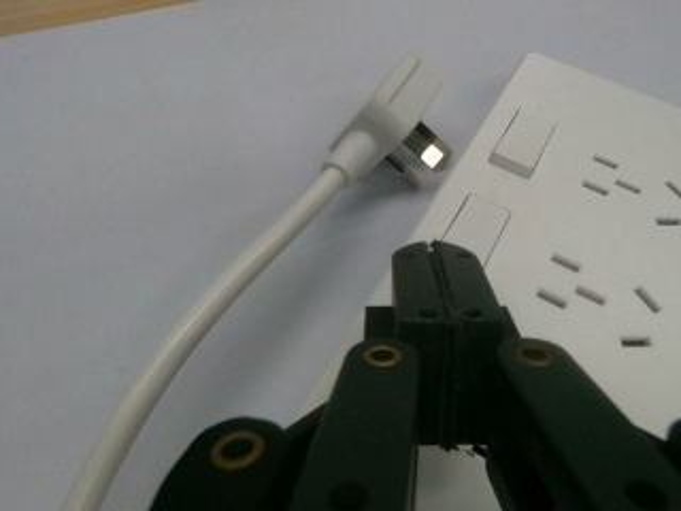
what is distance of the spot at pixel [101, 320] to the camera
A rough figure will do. About 0.15 meters
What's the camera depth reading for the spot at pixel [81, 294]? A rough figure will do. About 0.15 meters
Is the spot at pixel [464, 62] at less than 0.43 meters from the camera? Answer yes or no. Yes
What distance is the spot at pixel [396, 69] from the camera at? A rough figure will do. About 0.15 meters
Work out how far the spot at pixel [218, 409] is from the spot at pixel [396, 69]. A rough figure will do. About 0.12 meters
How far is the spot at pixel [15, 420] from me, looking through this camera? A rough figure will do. About 0.13 meters
